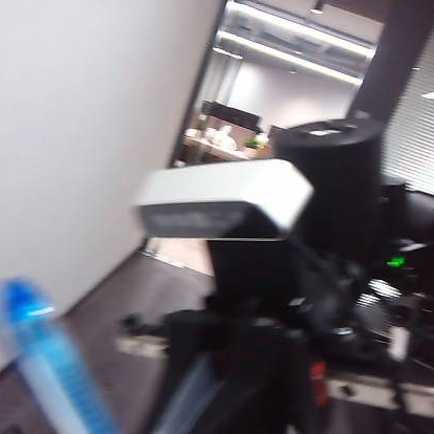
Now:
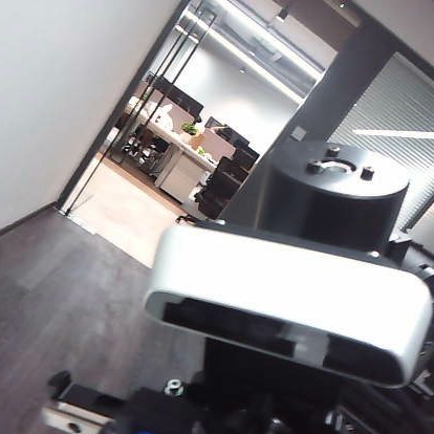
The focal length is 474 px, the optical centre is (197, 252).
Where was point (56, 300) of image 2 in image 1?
hidden
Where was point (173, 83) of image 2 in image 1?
[226, 104]
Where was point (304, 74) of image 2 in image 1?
[357, 56]
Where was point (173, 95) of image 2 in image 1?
[229, 116]
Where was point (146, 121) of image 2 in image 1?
[209, 148]
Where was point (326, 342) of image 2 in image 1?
moved
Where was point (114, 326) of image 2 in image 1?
hidden
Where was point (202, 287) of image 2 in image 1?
moved
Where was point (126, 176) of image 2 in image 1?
hidden
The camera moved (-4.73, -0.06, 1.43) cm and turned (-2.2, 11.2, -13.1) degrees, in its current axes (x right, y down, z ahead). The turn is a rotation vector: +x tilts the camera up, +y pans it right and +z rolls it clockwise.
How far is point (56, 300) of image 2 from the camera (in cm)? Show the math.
Same point in image 1: hidden, so can't triangulate
Estimated depth ≈ 241.3 cm
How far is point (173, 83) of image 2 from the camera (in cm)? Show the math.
Same point in image 1: (226, 104)
Lens distortion: small
Without the rotation = (226, 104) rotated by (2.2, -11.2, 13.1) degrees = (169, 84)
Shift in x = 169 − 173 = -4 px, too small to triangulate
Estimated depth ≈ 421.5 cm
